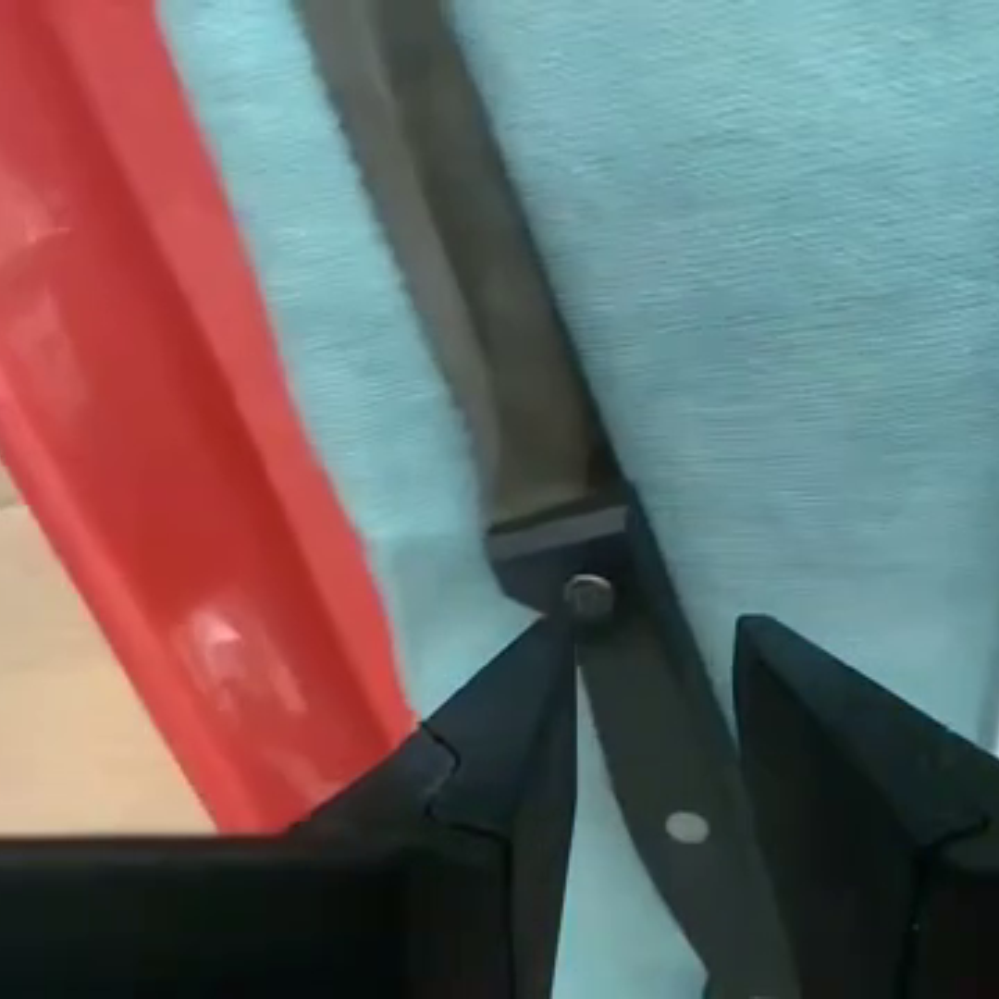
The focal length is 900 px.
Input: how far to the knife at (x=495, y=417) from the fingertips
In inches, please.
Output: 1.8
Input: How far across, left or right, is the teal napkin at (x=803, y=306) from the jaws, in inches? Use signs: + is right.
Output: 0.7
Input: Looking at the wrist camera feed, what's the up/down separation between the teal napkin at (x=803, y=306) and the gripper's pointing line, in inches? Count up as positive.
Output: 1.6
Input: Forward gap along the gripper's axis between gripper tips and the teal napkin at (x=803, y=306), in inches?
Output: 0.8
